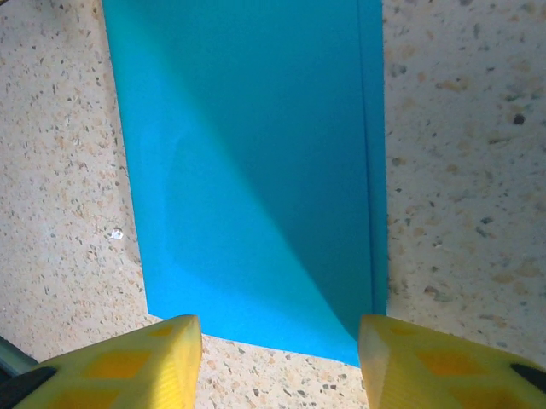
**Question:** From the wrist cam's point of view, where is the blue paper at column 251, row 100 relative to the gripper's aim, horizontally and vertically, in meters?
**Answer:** left 0.008 / up 0.057

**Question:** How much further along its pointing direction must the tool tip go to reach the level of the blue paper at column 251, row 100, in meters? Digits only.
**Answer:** 0.035

